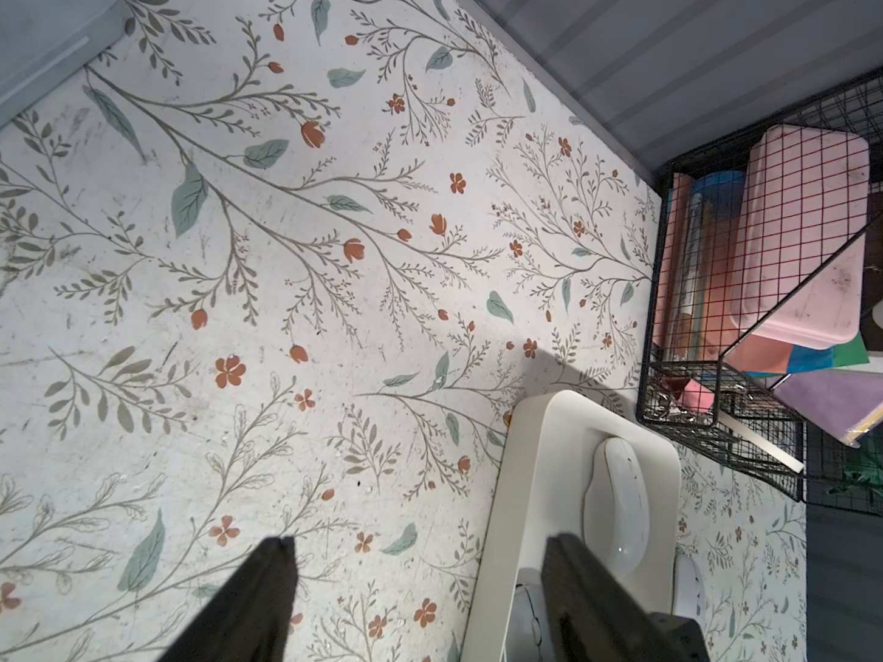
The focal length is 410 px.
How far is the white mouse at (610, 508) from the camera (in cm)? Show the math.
Physical size ~ 5.8 cm
Edge pixels: (584, 508), (648, 508)
Size in the image = 648 - 584 = 64 px
Distance = focal length * physical size / size in the image = 410 * 5.8 / 64 = 37.2 cm
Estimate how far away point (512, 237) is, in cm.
35.5
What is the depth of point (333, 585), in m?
0.25
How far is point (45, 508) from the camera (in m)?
0.19
